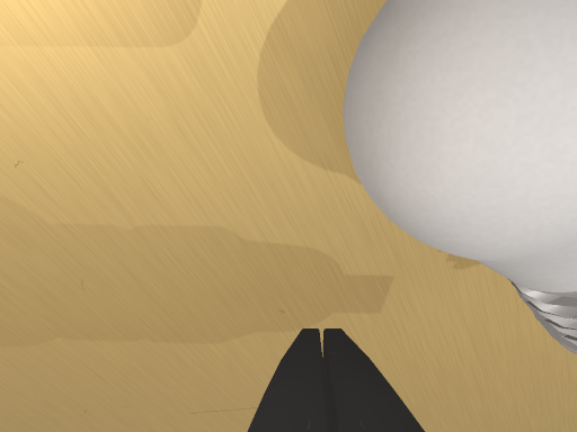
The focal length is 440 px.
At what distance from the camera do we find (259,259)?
0.11 metres

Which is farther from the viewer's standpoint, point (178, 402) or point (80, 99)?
point (178, 402)

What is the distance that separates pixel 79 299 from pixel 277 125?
0.08 metres

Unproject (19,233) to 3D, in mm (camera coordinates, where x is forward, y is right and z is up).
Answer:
(111, -68, -4)

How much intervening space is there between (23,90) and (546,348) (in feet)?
0.50

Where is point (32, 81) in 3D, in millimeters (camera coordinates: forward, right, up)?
(85, -50, 26)

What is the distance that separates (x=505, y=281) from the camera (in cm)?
11.4

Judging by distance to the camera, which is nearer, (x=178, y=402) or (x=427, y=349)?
(x=427, y=349)

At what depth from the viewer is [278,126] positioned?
8.9 cm

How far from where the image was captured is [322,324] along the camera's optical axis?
0.13 m

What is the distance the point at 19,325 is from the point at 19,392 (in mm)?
44

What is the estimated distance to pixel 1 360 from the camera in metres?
0.15

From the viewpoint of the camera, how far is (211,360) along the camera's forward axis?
0.472 feet

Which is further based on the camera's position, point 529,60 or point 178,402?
point 178,402

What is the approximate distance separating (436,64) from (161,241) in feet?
0.27

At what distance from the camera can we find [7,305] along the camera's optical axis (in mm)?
130

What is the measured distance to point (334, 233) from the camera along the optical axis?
10.6cm
